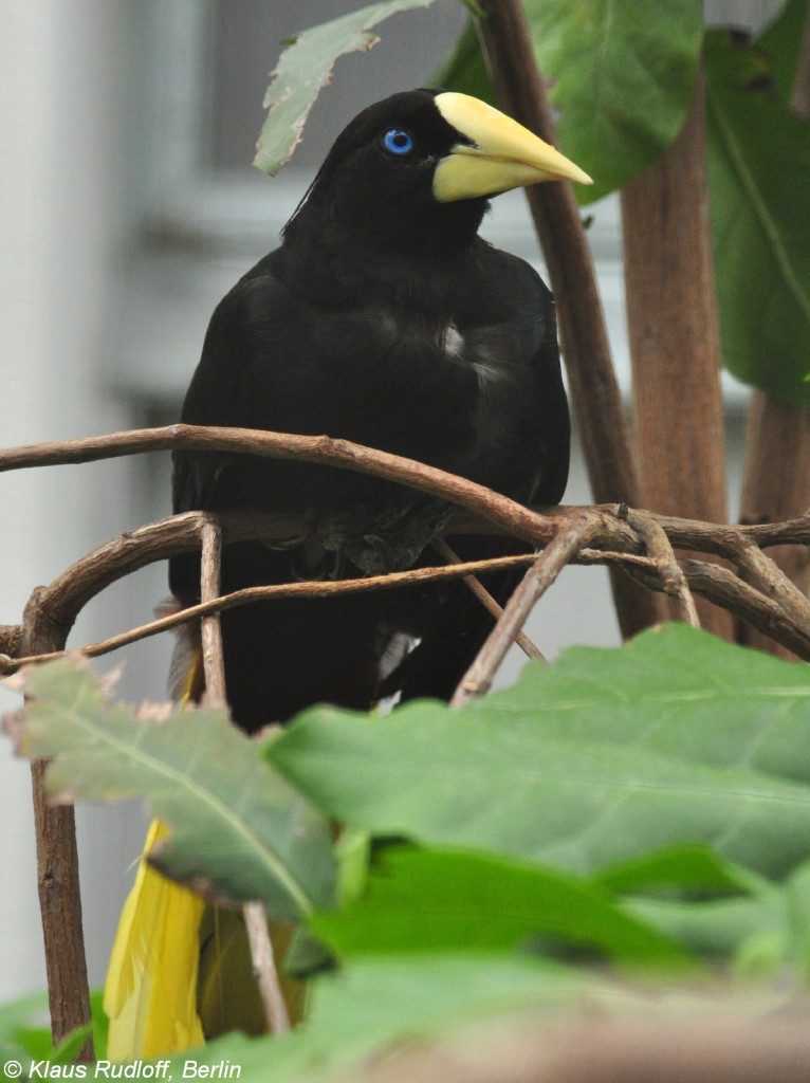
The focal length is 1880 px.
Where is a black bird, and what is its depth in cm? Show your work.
Location: (378, 382)
Opposite edges: (164, 1051), (468, 103)
Size in pixels = sqrt((468 - 164)^2 + (1051 - 103)^2) = 996 px
Physical size: about 34.8 cm
Depth = focal length * physical size / size in pixels = 1880 * 34.8 / 996 = 65.7 cm
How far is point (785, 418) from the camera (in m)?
0.622
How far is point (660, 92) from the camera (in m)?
0.578
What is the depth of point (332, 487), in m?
0.632
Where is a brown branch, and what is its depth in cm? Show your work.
Location: (678, 334)
Opposite edges: (700, 75), (717, 634)
Size in pixels = sqrt((717 - 700)^2 + (634 - 75)^2) = 559 px
Physical size: about 18.0 cm
Depth = focal length * physical size / size in pixels = 1880 * 18.0 / 559 = 60.5 cm
